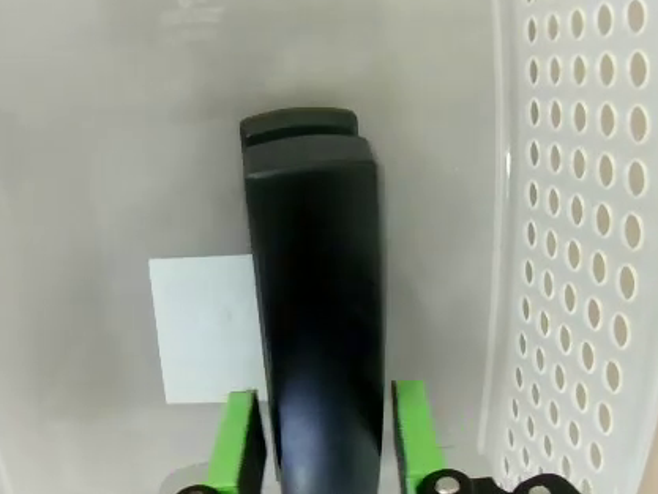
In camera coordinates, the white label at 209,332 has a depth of 17.5 cm.
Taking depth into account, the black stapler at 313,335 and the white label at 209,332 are 5.6 cm apart.
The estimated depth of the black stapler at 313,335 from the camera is 13.1 cm.
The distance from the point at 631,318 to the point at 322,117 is 9.0 cm.
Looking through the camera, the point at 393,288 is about 17.9 cm away.
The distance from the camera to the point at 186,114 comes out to 15.8 cm.
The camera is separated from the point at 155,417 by 18.1 cm.
